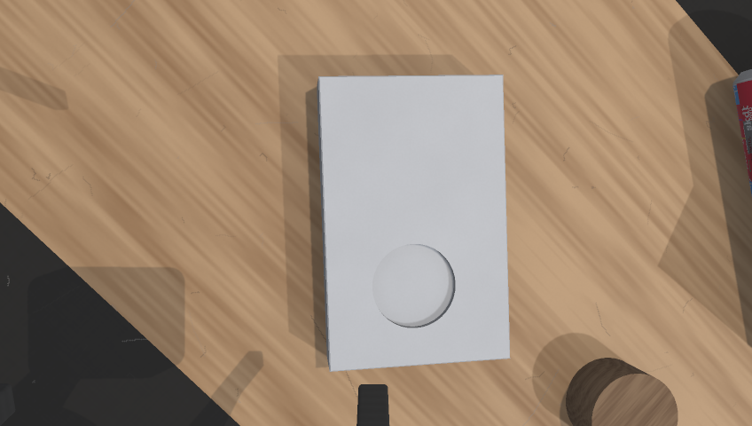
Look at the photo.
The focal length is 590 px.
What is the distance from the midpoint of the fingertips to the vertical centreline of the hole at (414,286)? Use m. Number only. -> 0.073
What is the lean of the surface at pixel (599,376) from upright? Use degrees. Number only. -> 0
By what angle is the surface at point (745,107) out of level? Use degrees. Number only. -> 78
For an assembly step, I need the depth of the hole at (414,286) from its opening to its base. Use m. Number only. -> 0.003
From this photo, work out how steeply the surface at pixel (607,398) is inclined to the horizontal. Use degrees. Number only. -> 0
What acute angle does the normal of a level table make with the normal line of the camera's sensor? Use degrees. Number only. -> 8
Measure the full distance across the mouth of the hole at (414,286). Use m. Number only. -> 0.037
